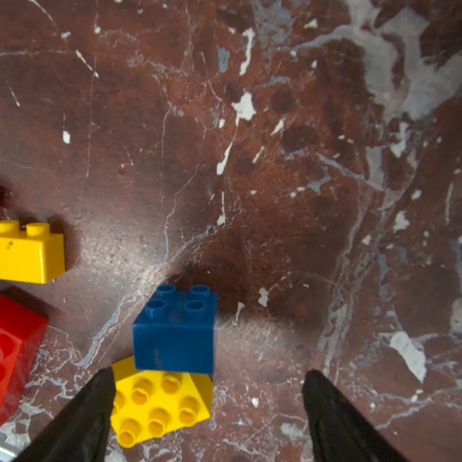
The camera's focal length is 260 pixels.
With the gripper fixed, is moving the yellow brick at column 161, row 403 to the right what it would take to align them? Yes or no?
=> yes
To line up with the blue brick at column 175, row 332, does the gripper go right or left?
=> left
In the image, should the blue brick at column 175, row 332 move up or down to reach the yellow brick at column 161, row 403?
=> down
